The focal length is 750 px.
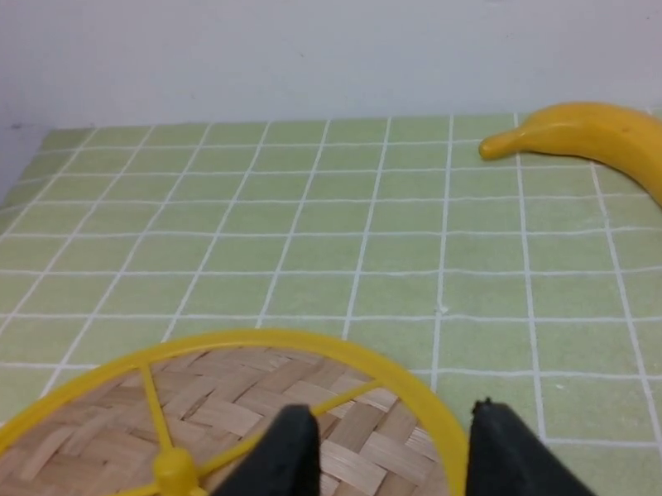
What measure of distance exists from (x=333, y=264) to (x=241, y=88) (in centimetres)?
19.1

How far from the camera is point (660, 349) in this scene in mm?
324

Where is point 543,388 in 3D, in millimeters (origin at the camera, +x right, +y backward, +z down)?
(90, -312, 60)

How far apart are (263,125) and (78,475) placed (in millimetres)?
312

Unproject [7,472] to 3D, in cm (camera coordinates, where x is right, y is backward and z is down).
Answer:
(-12.7, -30.1, 8.9)

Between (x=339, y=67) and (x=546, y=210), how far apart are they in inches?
7.17

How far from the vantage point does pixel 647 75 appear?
0.500m

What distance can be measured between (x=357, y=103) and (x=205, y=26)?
0.114 m

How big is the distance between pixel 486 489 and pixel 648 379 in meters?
0.242

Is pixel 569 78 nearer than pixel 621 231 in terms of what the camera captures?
No

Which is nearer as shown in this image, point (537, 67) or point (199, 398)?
point (199, 398)

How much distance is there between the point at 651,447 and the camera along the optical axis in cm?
28.2

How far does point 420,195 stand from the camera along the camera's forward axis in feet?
1.477

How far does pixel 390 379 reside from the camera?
1.054 feet

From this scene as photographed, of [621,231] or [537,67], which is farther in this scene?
[537,67]

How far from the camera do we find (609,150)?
441 millimetres

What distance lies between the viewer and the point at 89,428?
1.036ft

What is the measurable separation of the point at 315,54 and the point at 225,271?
0.185 meters

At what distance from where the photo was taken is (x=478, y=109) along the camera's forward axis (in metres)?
0.527

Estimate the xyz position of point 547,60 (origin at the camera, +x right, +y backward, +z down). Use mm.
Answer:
(146, -500, -126)

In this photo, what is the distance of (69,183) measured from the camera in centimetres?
50.4
